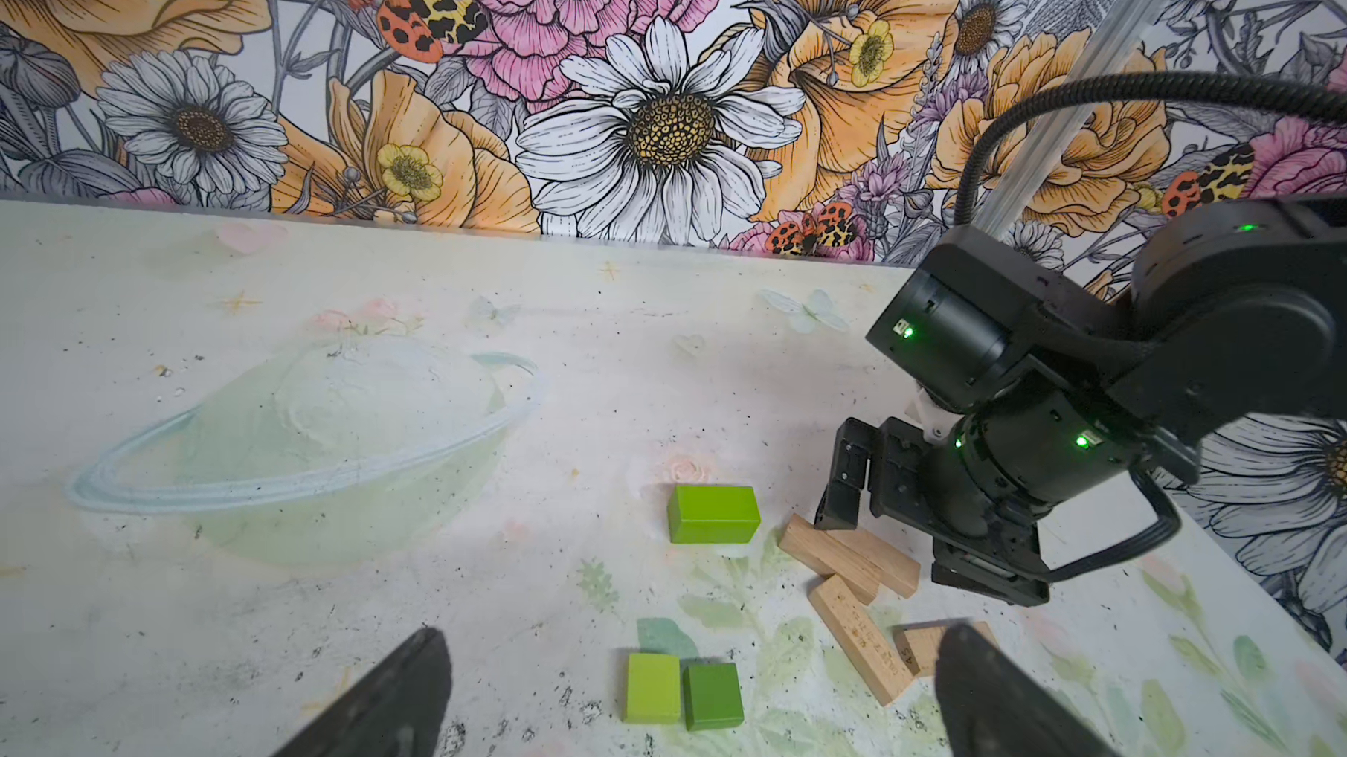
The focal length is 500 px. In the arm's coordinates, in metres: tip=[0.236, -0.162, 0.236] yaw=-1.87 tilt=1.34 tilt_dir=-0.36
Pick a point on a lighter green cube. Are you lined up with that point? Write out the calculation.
Lighter green cube: at (711, 511)
Going straight down, the gripper lands: below the image
Error right in the image ≈ 0.066 m
Error up in the image ≈ 0.172 m
Image right, in the arm's axes = (cos(yaw), sin(yaw)) = (cos(-1.87), sin(-1.87)) = (-0.295, -0.956)
Image up, in the arm's axes = (-sin(yaw), cos(yaw)) = (0.956, -0.295)
Move = error right * image right + error up * image up = 0.066 * (-0.295, -0.956) + 0.172 * (0.956, -0.295) = (0.145, -0.114) m
Target = tip + move = (0.236, -0.162) + (0.145, -0.114) = (0.381, -0.276) m
Length of the move = sqrt(0.145^2 + (-0.114)^2) = 0.184 m
Lined up (within 0.02 m)? 0.184 >= 0.02, so no
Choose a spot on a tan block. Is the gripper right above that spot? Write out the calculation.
Tan block: at (840, 610)
Going straight down, the gripper lands: below the image
Error right in the image ≈ 0.163 m
Error up in the image ≈ 0.124 m
Image right, in the arm's axes = (cos(yaw), sin(yaw)) = (cos(-1.87), sin(-1.87)) = (-0.295, -0.956)
Image up, in the arm's axes = (-sin(yaw), cos(yaw)) = (0.956, -0.295)
Move = error right * image right + error up * image up = 0.163 * (-0.295, -0.956) + 0.124 * (0.956, -0.295) = (0.070, -0.192) m
Target = tip + move = (0.236, -0.162) + (0.070, -0.192) = (0.306, -0.354) m
Length of the move = sqrt(0.070^2 + (-0.192)^2) = 0.204 m
Lined up (within 0.02 m)? 0.204 >= 0.02, so no
